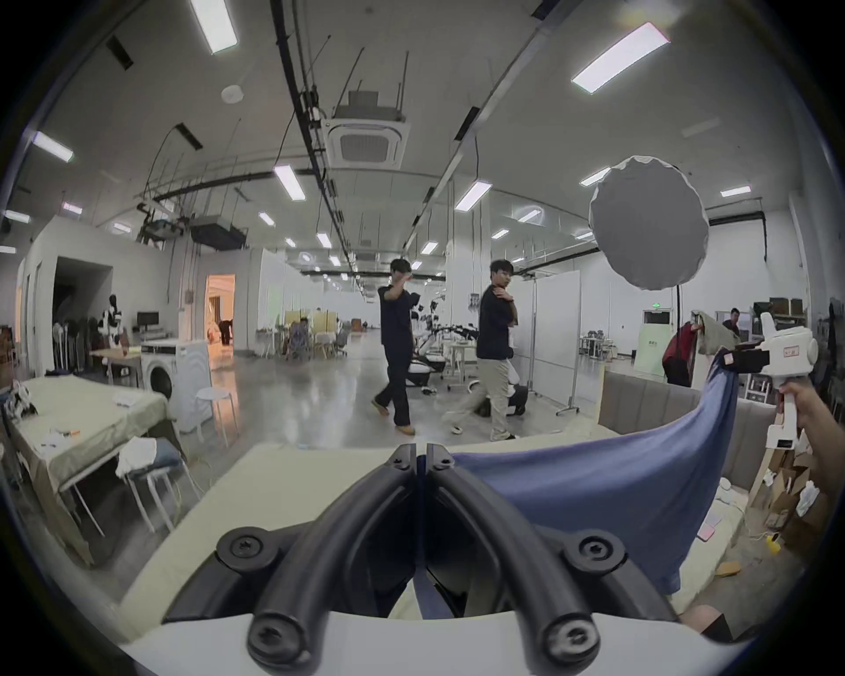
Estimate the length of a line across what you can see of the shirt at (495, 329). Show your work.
True span ≈ 55.2 cm
Opposite edges: (493, 359), (499, 298)
Span in the image = √((499 − 493)² + (359 − 298)²) = 61 px
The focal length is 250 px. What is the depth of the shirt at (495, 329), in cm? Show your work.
Depth = focal length × true span / span in the image = 250 × 55.2 / 61 = 226.2 cm
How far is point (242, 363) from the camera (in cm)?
525.7
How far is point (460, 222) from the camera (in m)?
6.475
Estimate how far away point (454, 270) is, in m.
6.559
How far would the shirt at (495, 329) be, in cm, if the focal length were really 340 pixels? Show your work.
Depth = focal length × true span / span in the image = 340 × 55.2 / 61 = 307.7 cm
